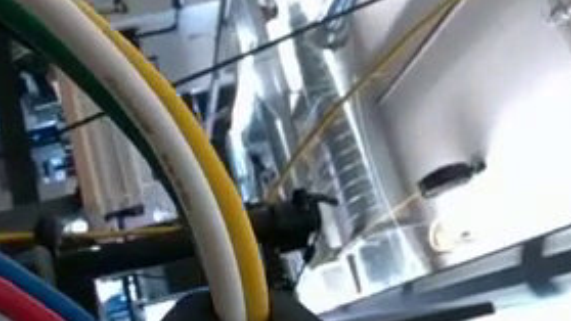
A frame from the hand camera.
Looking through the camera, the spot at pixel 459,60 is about 4.07 m away.
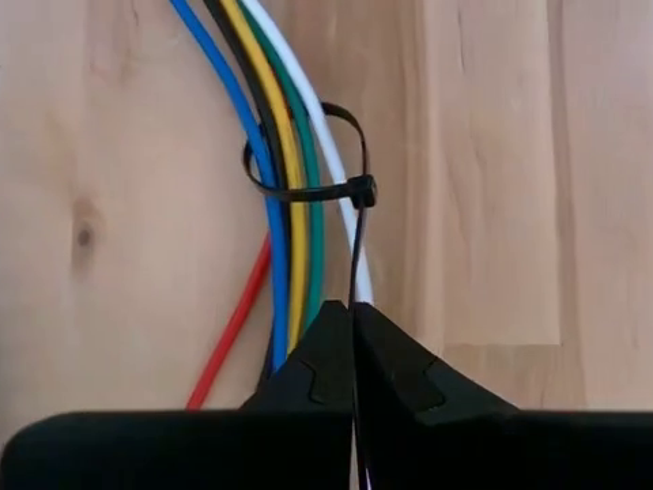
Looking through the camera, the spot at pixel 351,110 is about 0.17 m away.
